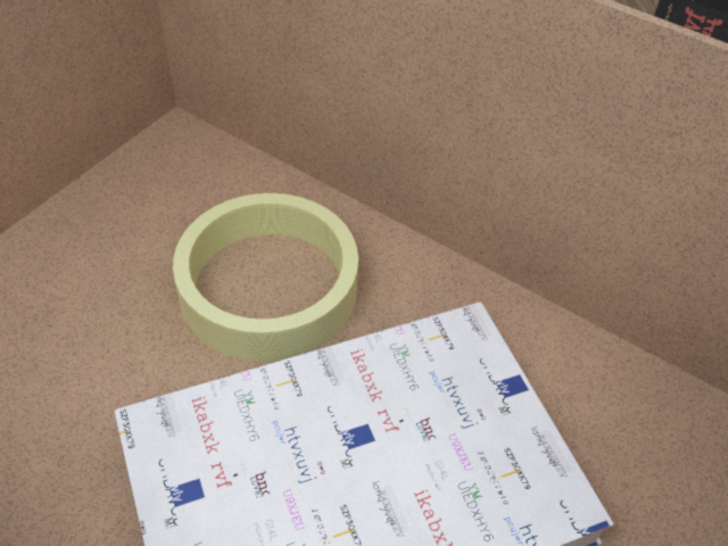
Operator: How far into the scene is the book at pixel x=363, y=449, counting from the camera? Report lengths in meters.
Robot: 0.353
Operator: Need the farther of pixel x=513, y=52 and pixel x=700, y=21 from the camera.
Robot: pixel x=700, y=21
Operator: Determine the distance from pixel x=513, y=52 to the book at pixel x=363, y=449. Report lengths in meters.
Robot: 0.178
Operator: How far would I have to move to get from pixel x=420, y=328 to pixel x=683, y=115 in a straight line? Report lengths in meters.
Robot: 0.149
